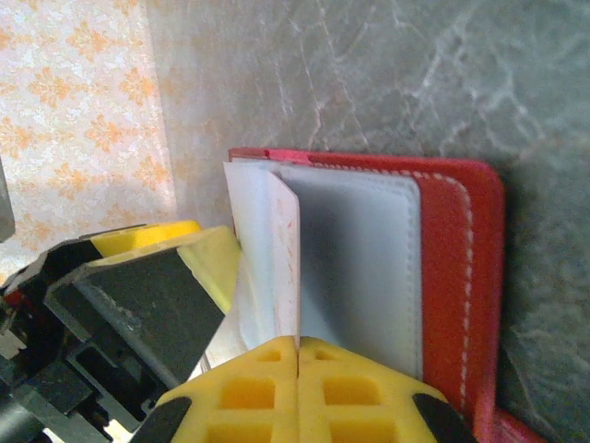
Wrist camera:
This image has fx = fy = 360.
**Question:** Relative to the camera, is point (378, 233) farther off than point (294, 61)? Return a boolean.
**Answer:** false

**Question:** How much distance separates the camera from the card holder at (452, 277)? Reply in plain English.
**Answer:** Around 6.0 cm.

**Question:** Work out how far the card holder at (452, 277) is from point (334, 308). Reply in plain English.
**Answer:** That's roughly 4.5 cm.

**Question:** Estimate the camera's range to point (64, 46). Reply in plain English.
**Answer:** That's 54.7 cm.

**Question:** Checking: how far is point (294, 61) from point (304, 372)? Reply in plain English.
**Answer:** I get 8.8 cm.

